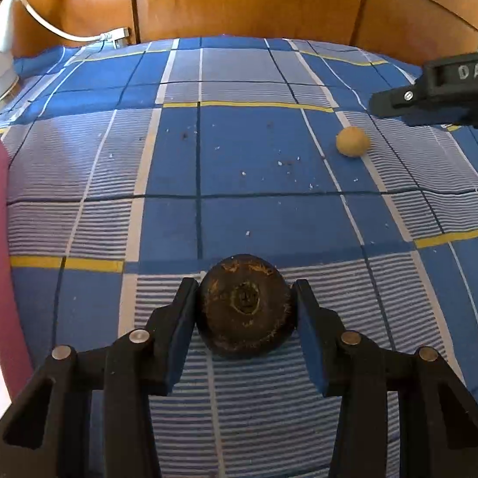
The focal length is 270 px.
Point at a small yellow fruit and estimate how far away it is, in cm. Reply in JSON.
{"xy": [353, 143], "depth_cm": 19.1}
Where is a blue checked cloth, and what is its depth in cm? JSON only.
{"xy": [157, 160], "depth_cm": 17.7}
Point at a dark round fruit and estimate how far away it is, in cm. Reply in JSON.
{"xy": [247, 306], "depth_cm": 9.9}
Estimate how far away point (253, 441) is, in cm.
8.3
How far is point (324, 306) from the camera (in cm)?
12.6
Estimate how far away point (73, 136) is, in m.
0.19
